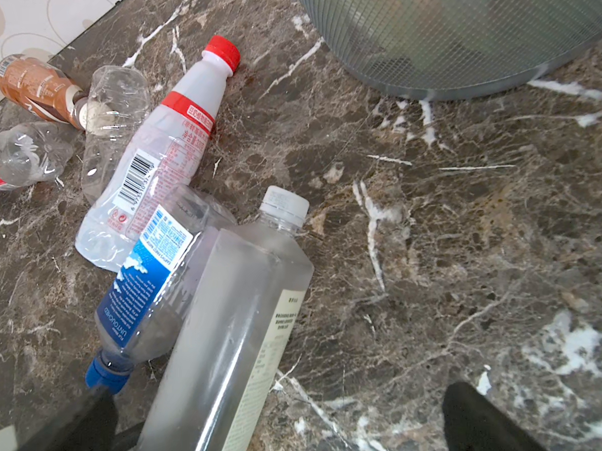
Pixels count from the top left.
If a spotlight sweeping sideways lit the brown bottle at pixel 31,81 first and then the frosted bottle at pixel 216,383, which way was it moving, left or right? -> right
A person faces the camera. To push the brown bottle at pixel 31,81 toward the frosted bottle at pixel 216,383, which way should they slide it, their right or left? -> left
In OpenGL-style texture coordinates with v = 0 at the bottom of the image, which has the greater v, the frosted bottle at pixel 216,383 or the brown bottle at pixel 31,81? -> the brown bottle
